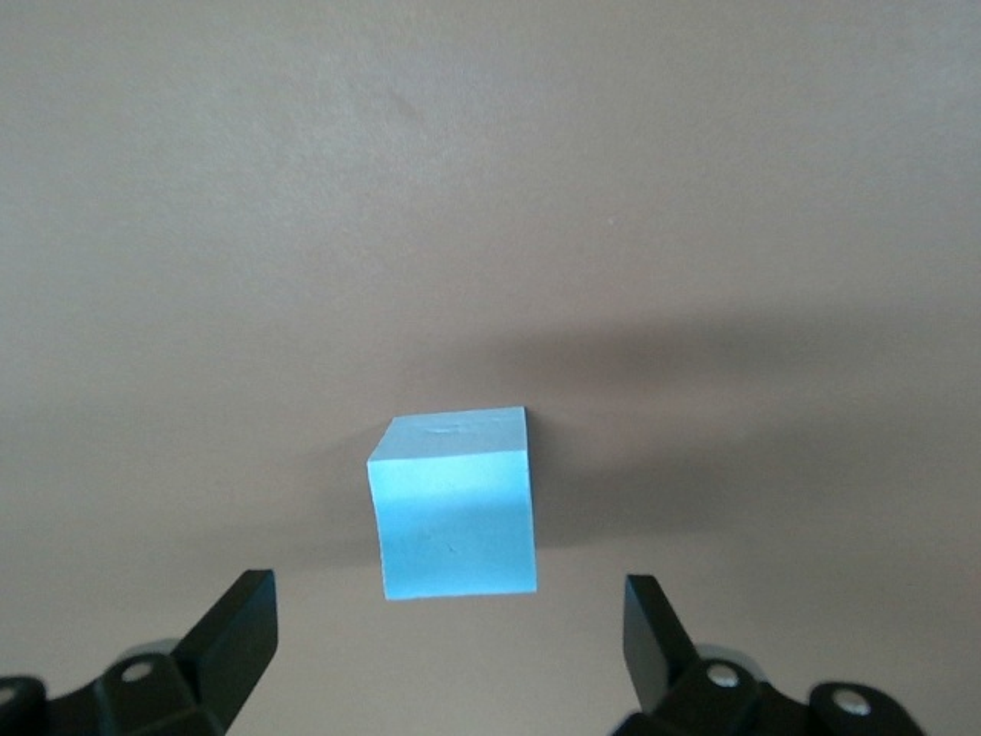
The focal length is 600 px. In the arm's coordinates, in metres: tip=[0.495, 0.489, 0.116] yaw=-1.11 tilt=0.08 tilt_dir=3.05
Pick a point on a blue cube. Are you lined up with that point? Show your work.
Blue cube: at (456, 503)
Spot straight below the gripper: (470, 498)
Gap right in the picture ≈ -0.006 m
Gap up in the picture ≈ -0.003 m
Picture right, in the arm's axes = (cos(yaw), sin(yaw)) = (cos(-1.11), sin(-1.11)) = (0.445, -0.896)
Picture up, in the arm's axes = (-sin(yaw), cos(yaw)) = (0.896, 0.445)
Move = gap right × picture right + gap up × picture up = -0.006 × (0.445, -0.896) + (-0.003) × (0.896, 0.445) = (-0.005, 0.004) m
Target = tip + move = (0.495, 0.489) + (-0.005, 0.004) = (0.490, 0.493) m
Length of the move = √((-0.005)² + 0.004²) = 0.006 m
Lined up (within 0.02 m)? 0.006 < 0.02, so yes
